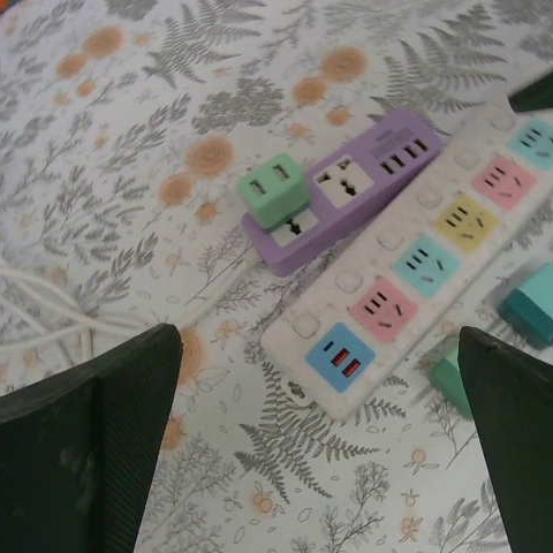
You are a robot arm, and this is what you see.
Someone sees this photo reflected in a mirror. Which half, left or right, should they look at to find the white power strip? Left.
After spinning the image half a turn, is the loose teal plugs on the left-hand side? Yes.
Suppose a grasp at the current spot misses the white power strip. Seen from the camera, which side of the empty grasp is the white power strip on, left or right? Right.
Which side of the image centre is crowded by the loose teal plugs, left or right? Right.
